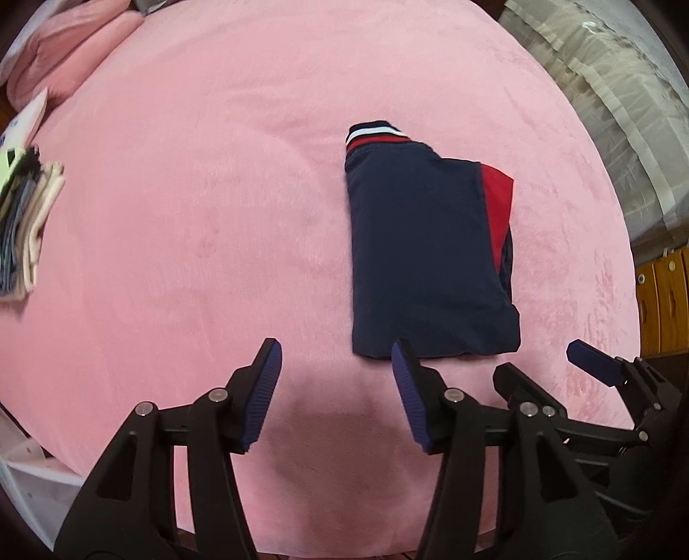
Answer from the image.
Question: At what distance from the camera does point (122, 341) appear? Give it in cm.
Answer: 27.0 centimeters

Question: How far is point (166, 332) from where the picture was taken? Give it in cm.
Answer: 27.5 centimeters

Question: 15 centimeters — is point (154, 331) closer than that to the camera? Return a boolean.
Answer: False

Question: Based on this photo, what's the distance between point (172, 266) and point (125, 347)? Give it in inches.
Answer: 5.4 inches

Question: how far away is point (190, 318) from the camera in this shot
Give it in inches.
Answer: 10.8 inches

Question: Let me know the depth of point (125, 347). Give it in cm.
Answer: 26.9 centimeters

